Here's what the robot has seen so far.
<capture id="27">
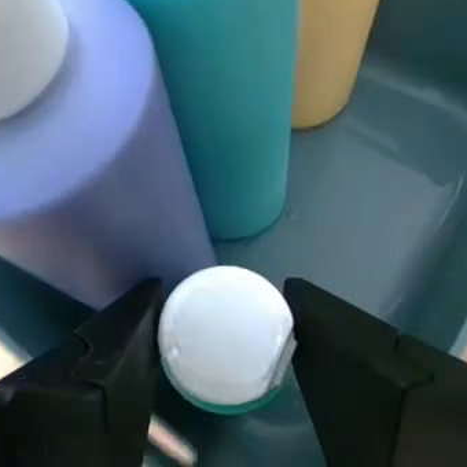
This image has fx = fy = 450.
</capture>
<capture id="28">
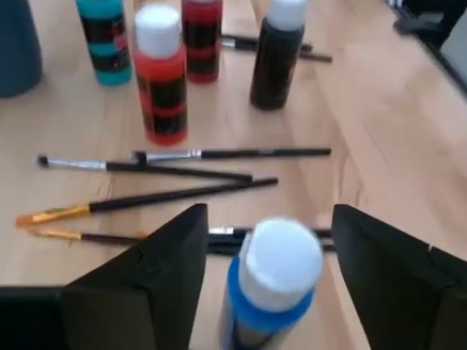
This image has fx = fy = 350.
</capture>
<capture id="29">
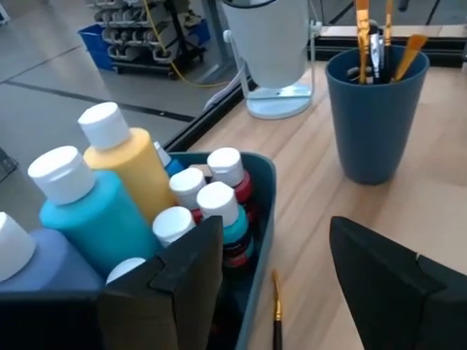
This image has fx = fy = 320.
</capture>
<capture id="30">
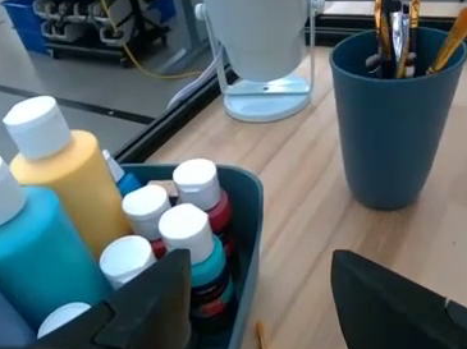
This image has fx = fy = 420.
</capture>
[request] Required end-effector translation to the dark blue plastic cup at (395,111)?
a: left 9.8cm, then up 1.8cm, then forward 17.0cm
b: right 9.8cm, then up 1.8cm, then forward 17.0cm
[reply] b
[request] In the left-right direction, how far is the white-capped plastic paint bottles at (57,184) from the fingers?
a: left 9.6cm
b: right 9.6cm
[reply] a
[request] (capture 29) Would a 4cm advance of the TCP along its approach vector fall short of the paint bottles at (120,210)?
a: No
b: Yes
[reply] b
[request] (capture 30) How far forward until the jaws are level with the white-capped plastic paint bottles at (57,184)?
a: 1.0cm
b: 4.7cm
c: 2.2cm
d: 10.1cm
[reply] d
